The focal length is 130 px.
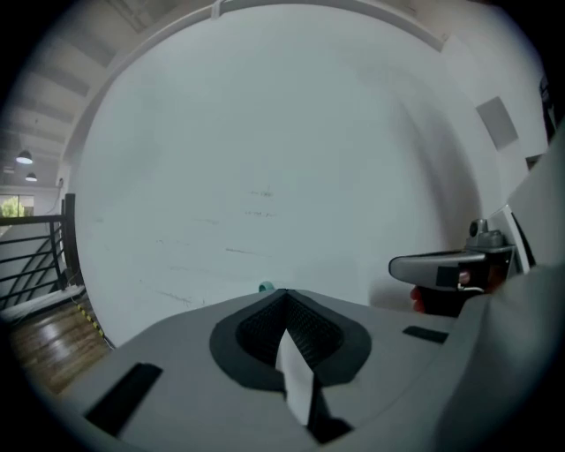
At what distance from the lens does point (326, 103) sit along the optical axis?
0.547 ft

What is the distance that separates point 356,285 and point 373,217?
0.107 m

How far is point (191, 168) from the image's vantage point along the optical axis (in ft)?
0.612

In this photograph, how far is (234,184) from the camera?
0.184m

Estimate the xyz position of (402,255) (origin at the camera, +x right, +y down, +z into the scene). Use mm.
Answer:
(193, 50, 172)

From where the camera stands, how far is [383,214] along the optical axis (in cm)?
17.3

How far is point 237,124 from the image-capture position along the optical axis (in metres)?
0.178

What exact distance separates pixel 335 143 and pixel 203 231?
24.3cm

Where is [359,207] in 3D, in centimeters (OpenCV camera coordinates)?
(10.8, -2.4, 17.5)

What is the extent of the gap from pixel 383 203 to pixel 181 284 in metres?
0.372

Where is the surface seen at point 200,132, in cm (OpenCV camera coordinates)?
(-14.4, -15.9, 18.2)

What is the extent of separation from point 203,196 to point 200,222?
0.042 metres

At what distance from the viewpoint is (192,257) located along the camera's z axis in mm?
196

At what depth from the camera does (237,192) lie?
185 millimetres

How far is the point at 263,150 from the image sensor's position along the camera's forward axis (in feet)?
0.586

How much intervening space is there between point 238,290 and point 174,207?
17.8cm

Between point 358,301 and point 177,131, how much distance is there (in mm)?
445

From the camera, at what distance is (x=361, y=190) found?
17.3 centimetres
